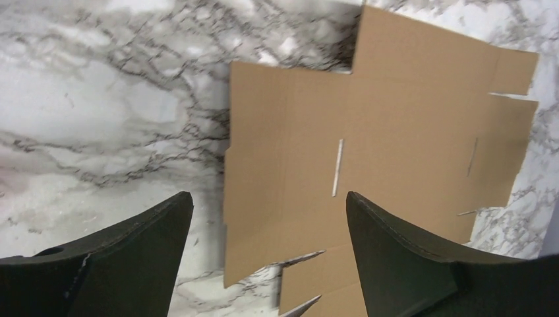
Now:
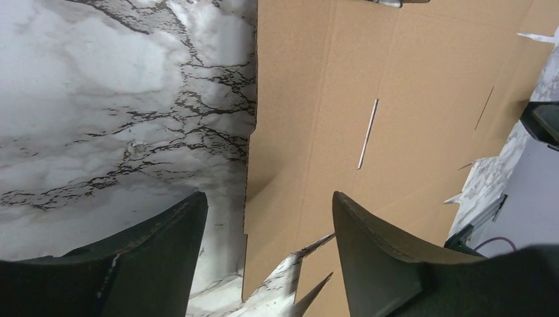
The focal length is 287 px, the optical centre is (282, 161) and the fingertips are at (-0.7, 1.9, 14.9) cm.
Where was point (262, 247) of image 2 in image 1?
[242, 243]
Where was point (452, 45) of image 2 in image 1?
[412, 101]
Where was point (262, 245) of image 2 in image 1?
[242, 240]
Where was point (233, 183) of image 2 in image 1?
[221, 190]
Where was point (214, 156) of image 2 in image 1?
[208, 168]
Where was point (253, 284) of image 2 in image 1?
[236, 278]
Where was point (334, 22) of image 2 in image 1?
[294, 83]
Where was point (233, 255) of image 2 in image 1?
[221, 250]
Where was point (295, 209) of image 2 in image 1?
[274, 221]
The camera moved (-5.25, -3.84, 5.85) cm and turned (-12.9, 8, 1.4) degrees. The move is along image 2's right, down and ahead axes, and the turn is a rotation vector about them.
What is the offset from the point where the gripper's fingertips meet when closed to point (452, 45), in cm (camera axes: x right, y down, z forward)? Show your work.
Match in image 1: (412, 101)
Lens distortion: small
Without the rotation = (412, 101) rotated by (12.9, -8, -1.4) degrees = (372, 31)
Disparity in x = 372 - 452 = -80 px
Pixels from centre = 372 - 282 = 90 px
Depth = (focal length · move right - pixels from centre · move ahead) / disparity = (287 · (-5.25) - 90 · 5.85) / (-80) = (-1506.75 - 526.5) / (-80) = -2033.25 / (-80) = 25.4 cm
Right of the camera ≈ 15.3 cm
Down from the camera ≈ -10.5 cm
From the fingertips = (right, down, depth) - fingertips = (15.3, -10.5, 25.4) - (-0.7, 1.9, 14.9) = (16.0, -12.4, 10.5) cm
Would the fingertips close on that exact spot? no
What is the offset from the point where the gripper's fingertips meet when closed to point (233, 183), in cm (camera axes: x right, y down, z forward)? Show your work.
Match in image 1: (221, 190)
Lens distortion: small
Without the rotation = (221, 190) rotated by (12.9, -8, -1.4) degrees = (177, 127)
Disparity in x = 177 - 233 = -56 px
Pixels from centre = 177 - 282 = -105 px
Depth = (focal length · move right - pixels from centre · move ahead) / disparity = (287 · (-5.25) - (-105) · 5.85) / (-56) = (-1506.75 - (-614.25)) / (-56) = -892.5 / (-56) = 15.9 cm
Right of the camera = (x - centre x) · depth / focal length = (233 - 282) · 15.9 / 287 = -2.7 cm
Down from the camera = (y - centre y) · depth / focal length = (183 - 161) · 15.9 / 287 = 1.2 cm
From the fingertips = (right, down, depth) - fingertips = (-2.7, 1.2, 15.9) - (-0.7, 1.9, 14.9) = (-2.0, -0.7, 1.0) cm
Would the fingertips close on that exact spot? maybe
